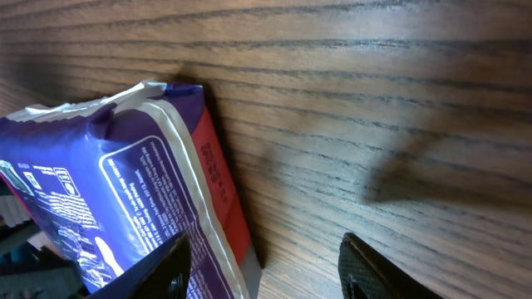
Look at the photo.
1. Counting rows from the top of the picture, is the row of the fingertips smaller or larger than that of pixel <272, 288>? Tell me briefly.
The row number is smaller for the fingertips.
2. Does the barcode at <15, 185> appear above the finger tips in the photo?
Yes.
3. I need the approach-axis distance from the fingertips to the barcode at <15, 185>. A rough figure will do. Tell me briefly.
Around 2 in to go.
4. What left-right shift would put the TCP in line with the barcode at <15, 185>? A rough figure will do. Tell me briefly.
From here, 5 in to the left.
